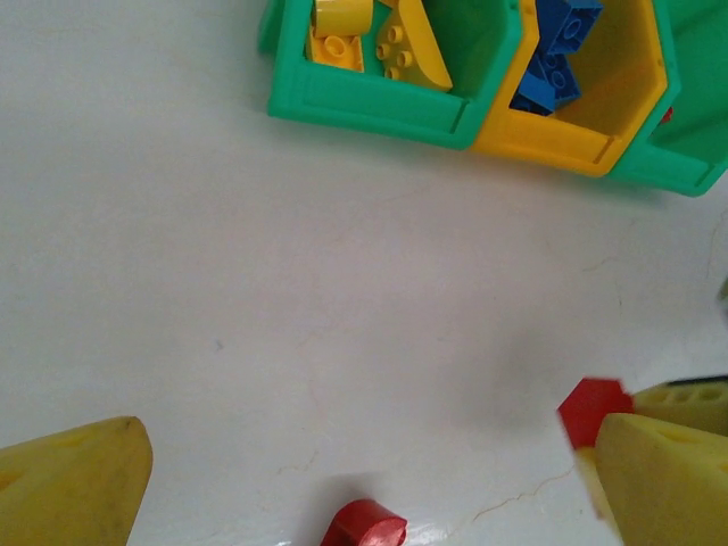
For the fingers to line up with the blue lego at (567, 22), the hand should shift 5.1 inches to the right.
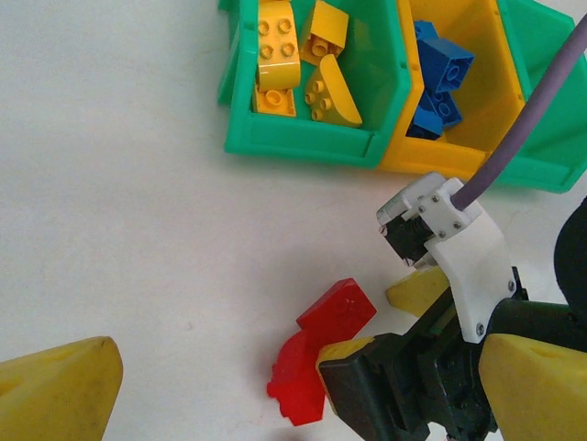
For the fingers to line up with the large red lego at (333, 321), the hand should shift 1.0 inches to the right.
